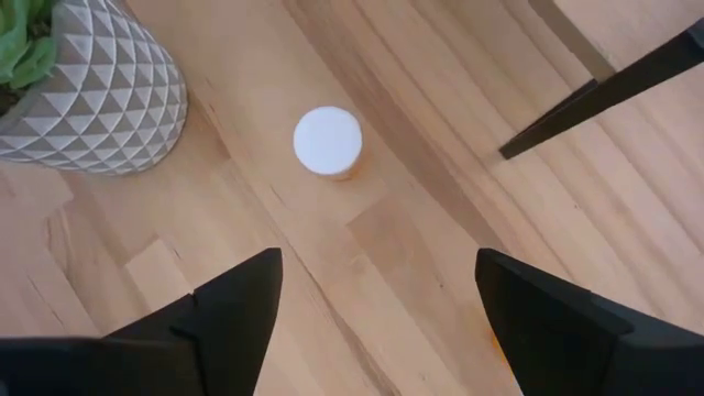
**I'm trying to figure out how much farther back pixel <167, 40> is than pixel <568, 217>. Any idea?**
4.3 centimeters

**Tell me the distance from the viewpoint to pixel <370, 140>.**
29.7 centimeters

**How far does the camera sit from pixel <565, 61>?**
28.6 centimeters

